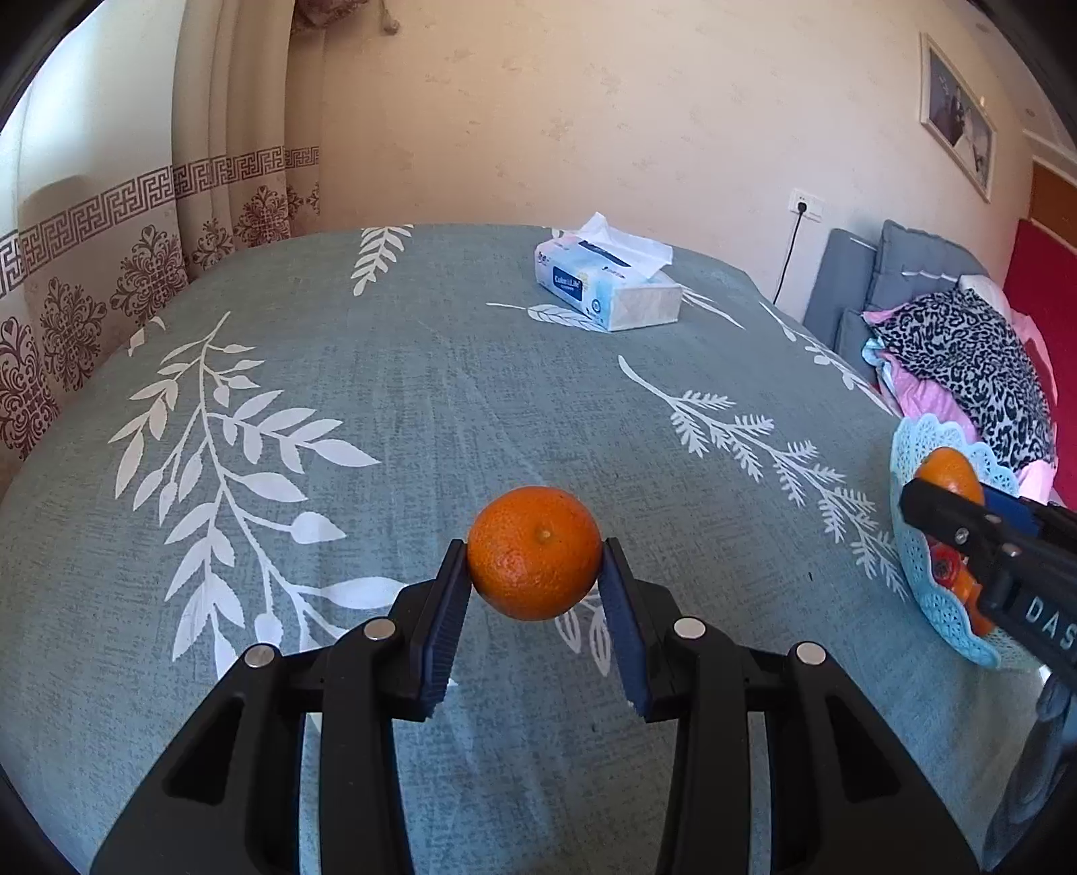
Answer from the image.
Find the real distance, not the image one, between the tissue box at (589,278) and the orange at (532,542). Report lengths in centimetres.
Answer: About 28.7 centimetres apart.
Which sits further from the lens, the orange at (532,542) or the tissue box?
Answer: It would be the tissue box.
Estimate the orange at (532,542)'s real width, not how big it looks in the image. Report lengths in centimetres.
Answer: 3.7 centimetres or so.
